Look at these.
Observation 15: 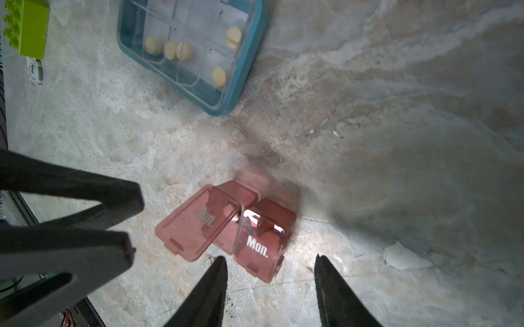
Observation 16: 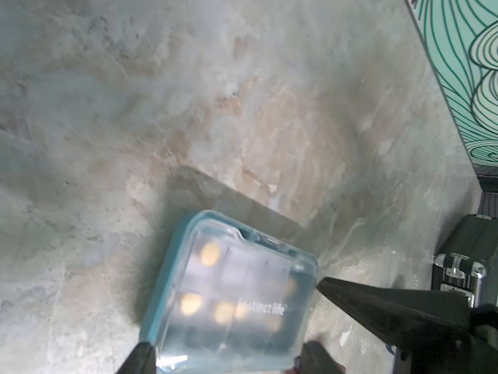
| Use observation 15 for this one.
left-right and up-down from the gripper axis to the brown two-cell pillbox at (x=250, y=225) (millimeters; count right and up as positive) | -9, 10 |
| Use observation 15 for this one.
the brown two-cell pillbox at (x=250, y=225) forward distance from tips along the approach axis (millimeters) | 17 |
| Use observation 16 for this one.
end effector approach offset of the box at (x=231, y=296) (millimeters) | 56 |
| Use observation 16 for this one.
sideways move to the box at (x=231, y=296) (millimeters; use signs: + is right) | 2 |
